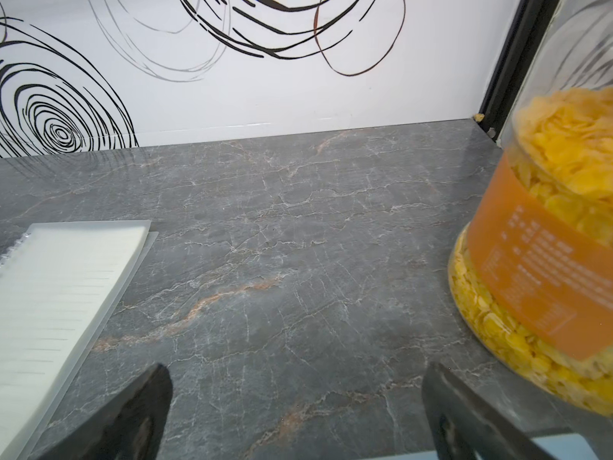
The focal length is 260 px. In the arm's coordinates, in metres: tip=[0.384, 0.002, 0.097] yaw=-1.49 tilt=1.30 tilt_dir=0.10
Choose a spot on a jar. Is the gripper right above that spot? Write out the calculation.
Jar: pixel (574, 259)
Going straight down, the gripper lands at: (308, 435)
Gap right in the picture: about 0.116 m
Gap up in the picture: about 0.036 m
Picture right, in the arm's axes = (cos(yaw), sin(yaw)) = (cos(-1.49), sin(-1.49)) = (0.081, -0.997)
Picture up, in the arm's axes = (-sin(yaw), cos(yaw)) = (0.997, 0.081)
Move = gap right * picture right + gap up * picture up = 0.116 * (0.081, -0.997) + 0.036 * (0.997, 0.081) = (0.045, -0.113) m
New position = tip + move = (0.384, 0.002) + (0.045, -0.113) = (0.429, -0.111) m
Distance to move = sqrt(0.045^2 + (-0.113)^2) = 0.122 m
Lined up (within 0.02 m)? 0.122 >= 0.02, so no
